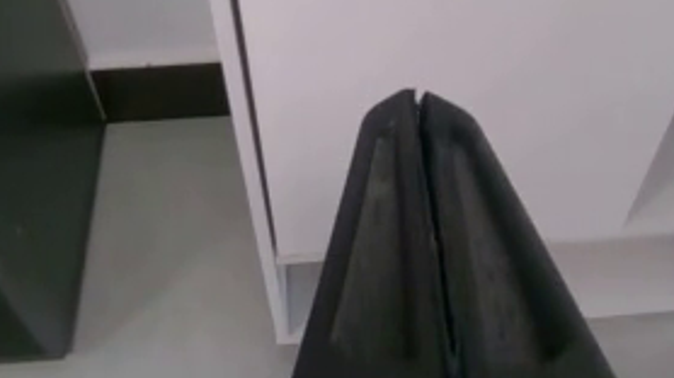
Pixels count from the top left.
[request] Report the depth value at the surface at (73,35).
[reply] 56.8 centimetres
[request] Is the surface at (37,195) at a shallower depth than the surface at (313,136)? (yes/no)
[reply] No
[request] Tell me the distance from the viewpoint to the surface at (103,47).
[reply] 58.5 centimetres
[request] The surface at (313,136) and the surface at (653,335): distance?
[reply] 30.1 centimetres
[request] Estimate the camera's range to the surface at (73,328).
[reply] 52.8 centimetres
[request] Tell me the distance from the viewpoint to the surface at (132,207).
[reply] 59.0 centimetres
